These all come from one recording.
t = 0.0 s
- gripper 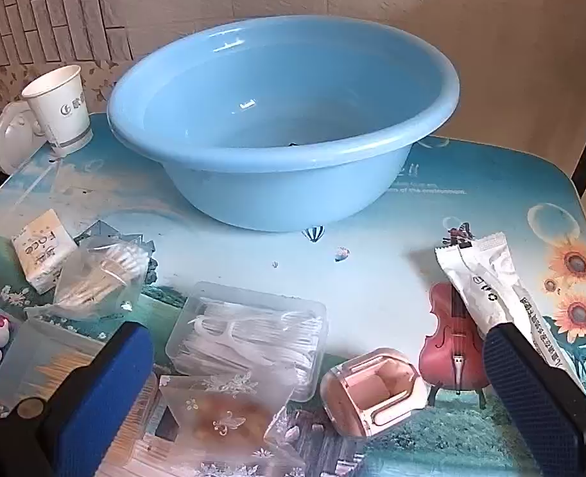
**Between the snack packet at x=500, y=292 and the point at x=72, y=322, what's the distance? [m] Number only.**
0.283

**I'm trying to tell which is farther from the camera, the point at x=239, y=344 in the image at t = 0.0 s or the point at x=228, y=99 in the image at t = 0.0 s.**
point at x=228, y=99 in the image at t = 0.0 s

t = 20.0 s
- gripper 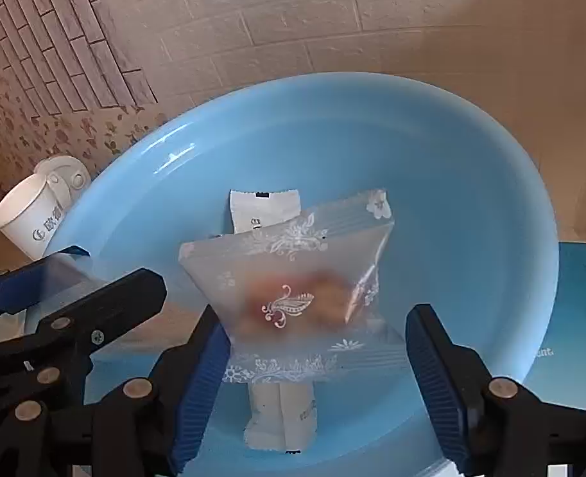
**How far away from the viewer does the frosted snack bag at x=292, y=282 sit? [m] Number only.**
0.116

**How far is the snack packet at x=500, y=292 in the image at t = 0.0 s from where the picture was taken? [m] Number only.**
0.217

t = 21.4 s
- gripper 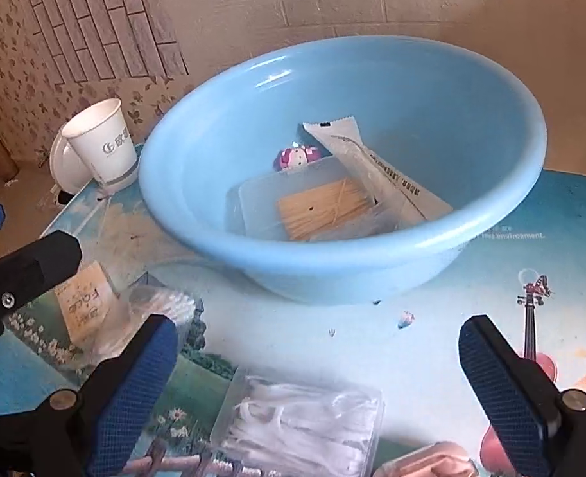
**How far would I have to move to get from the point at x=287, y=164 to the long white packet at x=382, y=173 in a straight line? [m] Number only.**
0.095

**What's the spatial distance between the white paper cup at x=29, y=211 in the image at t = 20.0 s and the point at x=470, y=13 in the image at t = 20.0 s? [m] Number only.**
0.602

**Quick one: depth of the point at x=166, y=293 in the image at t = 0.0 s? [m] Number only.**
0.254

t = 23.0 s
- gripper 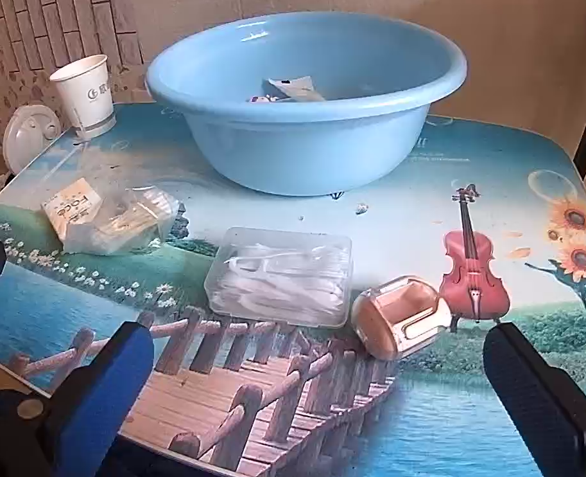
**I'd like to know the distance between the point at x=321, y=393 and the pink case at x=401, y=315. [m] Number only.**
0.057

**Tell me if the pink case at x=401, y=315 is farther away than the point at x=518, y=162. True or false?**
False

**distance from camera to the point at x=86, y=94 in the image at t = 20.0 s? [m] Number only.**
0.920

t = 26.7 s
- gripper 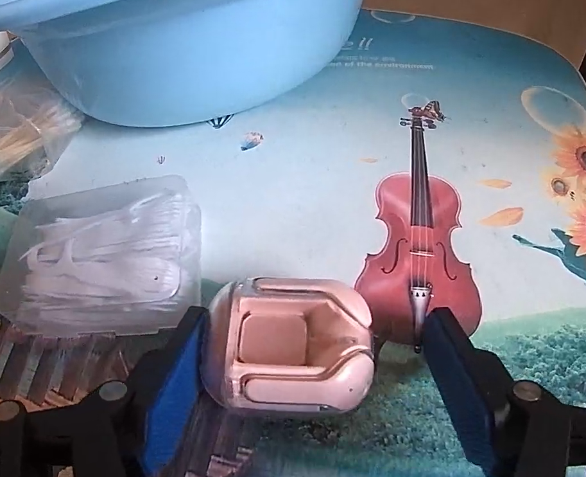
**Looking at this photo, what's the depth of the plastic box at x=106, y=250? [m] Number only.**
0.132

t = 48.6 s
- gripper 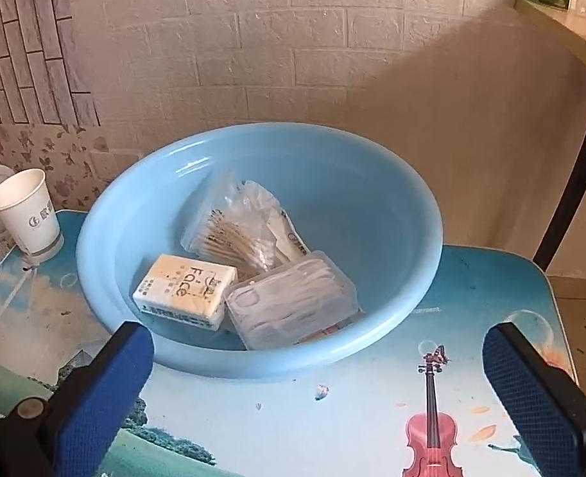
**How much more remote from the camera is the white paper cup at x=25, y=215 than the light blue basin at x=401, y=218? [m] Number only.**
0.050

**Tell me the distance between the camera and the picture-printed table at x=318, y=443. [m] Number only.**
0.239

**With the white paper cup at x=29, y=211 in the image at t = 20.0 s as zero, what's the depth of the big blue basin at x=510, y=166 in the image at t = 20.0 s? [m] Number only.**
-0.144

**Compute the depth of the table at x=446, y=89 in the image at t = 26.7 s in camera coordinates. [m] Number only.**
0.201

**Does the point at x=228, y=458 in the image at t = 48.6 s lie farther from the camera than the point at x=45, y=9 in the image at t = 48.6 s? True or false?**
False

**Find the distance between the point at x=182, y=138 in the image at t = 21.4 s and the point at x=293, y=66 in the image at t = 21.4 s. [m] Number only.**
0.126

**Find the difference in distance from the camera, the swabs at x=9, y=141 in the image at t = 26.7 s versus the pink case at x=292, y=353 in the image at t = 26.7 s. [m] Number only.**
0.066

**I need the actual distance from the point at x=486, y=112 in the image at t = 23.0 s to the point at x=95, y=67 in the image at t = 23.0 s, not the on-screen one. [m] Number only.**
0.755

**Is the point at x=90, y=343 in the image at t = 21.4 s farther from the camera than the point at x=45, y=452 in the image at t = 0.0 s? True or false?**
True

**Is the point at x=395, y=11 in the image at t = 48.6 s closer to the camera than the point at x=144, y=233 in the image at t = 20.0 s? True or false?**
False

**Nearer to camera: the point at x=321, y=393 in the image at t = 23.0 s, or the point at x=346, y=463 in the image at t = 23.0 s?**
point at x=346, y=463 in the image at t = 23.0 s

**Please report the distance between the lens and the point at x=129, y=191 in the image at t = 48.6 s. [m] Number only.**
0.314

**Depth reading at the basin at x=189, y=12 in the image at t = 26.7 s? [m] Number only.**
0.124

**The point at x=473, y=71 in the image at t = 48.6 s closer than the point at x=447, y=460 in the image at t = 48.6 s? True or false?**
False

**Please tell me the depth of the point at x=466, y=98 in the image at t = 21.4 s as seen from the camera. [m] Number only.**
0.262

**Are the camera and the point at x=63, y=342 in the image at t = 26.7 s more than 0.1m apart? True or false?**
True

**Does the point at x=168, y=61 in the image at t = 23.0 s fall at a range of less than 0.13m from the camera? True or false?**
False

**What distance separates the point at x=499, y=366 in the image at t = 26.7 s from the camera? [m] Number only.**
0.080

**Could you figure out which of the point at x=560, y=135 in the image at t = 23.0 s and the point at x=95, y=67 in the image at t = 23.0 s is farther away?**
point at x=560, y=135 in the image at t = 23.0 s

